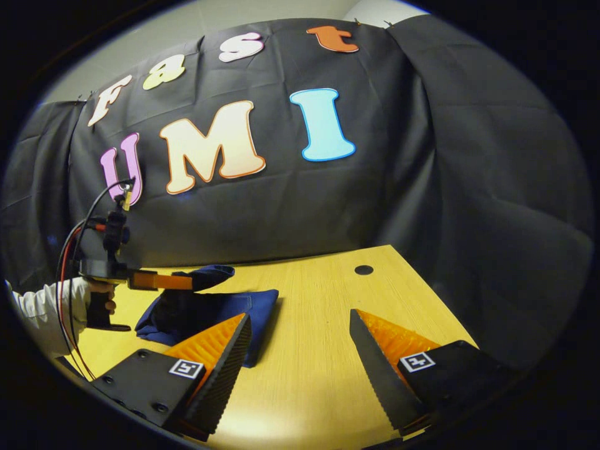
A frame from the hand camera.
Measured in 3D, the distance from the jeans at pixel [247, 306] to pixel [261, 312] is 0.044 meters.
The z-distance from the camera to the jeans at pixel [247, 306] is 0.415 meters.
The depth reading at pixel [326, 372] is 0.245 meters.
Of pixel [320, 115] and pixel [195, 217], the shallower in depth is pixel [320, 115].
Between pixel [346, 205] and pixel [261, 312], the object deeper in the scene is pixel [346, 205].
